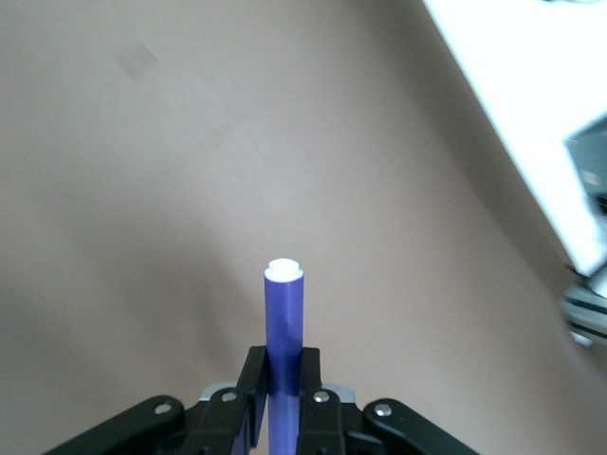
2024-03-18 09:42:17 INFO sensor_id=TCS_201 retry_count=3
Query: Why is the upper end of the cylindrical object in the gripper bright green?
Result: The upper end of that object is not green; it is white.
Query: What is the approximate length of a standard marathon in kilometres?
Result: Approximately 42.2 kilometres.
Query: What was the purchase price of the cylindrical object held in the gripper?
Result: The price of that object cannot be determined from the photograph.
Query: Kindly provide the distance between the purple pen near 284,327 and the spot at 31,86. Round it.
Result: 33 cm
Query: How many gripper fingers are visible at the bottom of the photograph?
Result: Two fingers.
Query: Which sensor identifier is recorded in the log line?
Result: The recorded sensor identifier is TCS_201.
